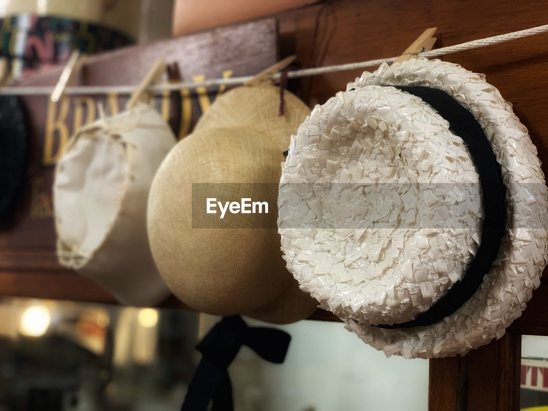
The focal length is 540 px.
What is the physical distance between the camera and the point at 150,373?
47.0 inches

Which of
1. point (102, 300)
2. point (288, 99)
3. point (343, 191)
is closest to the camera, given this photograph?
point (343, 191)

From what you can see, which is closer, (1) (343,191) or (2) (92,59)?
(1) (343,191)

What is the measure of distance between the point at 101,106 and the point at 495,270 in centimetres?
68

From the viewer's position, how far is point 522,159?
1.48ft

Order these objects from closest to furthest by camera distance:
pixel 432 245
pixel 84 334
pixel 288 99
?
pixel 432 245
pixel 288 99
pixel 84 334

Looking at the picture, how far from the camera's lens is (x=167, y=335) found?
113 cm

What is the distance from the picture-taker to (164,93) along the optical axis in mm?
900

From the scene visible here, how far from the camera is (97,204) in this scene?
84 cm

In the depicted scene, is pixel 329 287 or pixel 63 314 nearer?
pixel 329 287

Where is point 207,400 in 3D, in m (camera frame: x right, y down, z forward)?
(-0.09, 0.26, 0.71)

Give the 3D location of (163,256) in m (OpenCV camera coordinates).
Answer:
(-0.13, 0.06, 0.65)

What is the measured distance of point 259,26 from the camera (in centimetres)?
76

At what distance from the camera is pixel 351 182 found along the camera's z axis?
0.52 metres

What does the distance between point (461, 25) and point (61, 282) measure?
80cm

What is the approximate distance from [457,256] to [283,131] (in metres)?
0.32

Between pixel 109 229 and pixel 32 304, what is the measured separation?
2.15 feet

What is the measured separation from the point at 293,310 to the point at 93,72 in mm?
620

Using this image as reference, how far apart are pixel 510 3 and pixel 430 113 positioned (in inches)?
8.3

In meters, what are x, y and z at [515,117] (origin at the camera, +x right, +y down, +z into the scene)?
(0.22, -0.08, 0.49)

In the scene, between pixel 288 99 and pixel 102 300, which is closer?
pixel 288 99

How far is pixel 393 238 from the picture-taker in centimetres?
48

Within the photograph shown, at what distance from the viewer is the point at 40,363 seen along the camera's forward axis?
131cm
